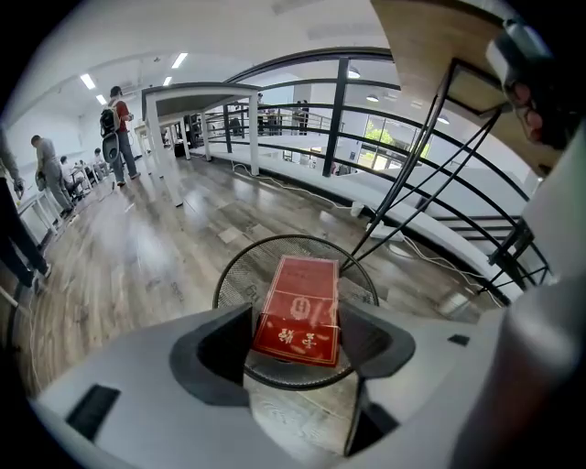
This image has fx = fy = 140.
[request] Work out how far point (342, 326) is from the red box at (298, 310).
A. 0.15 m
B. 0.30 m
C. 0.04 m
D. 0.08 m
[reply] C. 0.04 m
[request] Camera-to-red box at (298, 310) range?
A. 0.11 m
B. 0.08 m
[reply] A. 0.11 m
[request] what's the real distance point (188, 227) to point (383, 256)
A. 1.90 m
B. 1.03 m
C. 0.56 m
[reply] B. 1.03 m
[request] Give me the depth of point (277, 222).
A. 4.81 m
B. 2.58 m
C. 0.74 m
D. 1.38 m
[reply] C. 0.74 m
[request] Which has the larger distance to the camera, point (188, 227) or point (213, 187)?
A. point (188, 227)
B. point (213, 187)
[reply] B. point (213, 187)
